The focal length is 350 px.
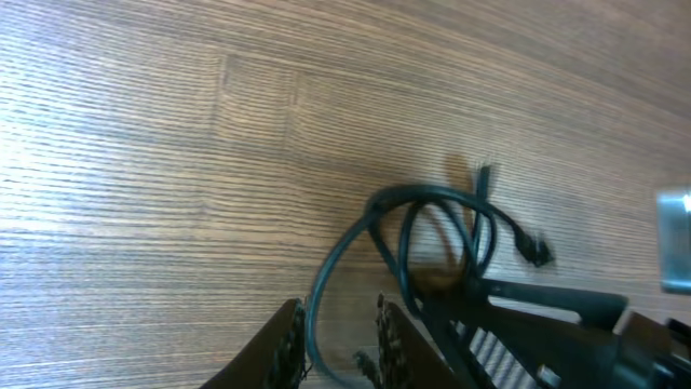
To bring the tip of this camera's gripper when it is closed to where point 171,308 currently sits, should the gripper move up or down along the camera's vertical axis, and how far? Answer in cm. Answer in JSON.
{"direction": "down", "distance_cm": 2.0}

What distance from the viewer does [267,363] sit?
6.2cm

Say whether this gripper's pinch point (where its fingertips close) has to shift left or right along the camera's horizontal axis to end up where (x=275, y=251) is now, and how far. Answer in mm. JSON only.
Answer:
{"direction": "left", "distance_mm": 36}

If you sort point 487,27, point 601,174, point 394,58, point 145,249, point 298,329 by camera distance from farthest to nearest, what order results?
point 601,174, point 487,27, point 394,58, point 145,249, point 298,329

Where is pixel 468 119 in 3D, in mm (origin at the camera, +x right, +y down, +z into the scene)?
(79, -50, 227)

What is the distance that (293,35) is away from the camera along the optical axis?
0.613 ft

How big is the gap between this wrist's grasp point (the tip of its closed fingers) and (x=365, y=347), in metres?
0.120

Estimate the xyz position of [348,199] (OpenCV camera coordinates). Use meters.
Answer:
(0.001, 0.002, 0.198)

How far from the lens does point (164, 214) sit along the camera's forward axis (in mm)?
165

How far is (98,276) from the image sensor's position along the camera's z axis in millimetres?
155

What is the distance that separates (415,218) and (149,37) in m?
0.168

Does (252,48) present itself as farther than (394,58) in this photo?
No

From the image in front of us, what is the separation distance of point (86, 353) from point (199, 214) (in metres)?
0.077

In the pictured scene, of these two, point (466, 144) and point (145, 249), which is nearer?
point (145, 249)

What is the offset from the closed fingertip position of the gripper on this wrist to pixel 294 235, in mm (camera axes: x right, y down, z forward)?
(-27, -13, 92)

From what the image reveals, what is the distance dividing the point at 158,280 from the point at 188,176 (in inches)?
2.00

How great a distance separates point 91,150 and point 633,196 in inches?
14.85

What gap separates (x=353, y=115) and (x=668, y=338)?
0.553 feet

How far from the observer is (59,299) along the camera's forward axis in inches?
5.92

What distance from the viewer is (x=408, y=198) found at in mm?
211

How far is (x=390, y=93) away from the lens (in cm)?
20.8

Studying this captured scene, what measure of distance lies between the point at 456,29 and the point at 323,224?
152 mm

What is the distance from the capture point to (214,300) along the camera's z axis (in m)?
0.173

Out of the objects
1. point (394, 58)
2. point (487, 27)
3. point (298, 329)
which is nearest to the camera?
point (298, 329)

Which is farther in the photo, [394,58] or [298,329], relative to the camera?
[394,58]

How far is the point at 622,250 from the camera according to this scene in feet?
0.928

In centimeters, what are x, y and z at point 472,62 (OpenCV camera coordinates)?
(8.3, -8.8, 22.9)
